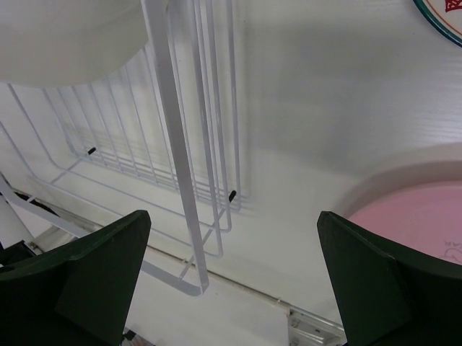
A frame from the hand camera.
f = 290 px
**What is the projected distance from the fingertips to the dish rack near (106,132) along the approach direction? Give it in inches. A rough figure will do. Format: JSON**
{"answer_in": 8}

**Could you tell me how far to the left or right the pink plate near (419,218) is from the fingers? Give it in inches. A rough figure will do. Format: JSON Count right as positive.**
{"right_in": 6}

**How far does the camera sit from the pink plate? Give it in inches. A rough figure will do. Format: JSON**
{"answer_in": 9}

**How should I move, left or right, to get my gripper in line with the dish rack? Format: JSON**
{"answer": "left"}

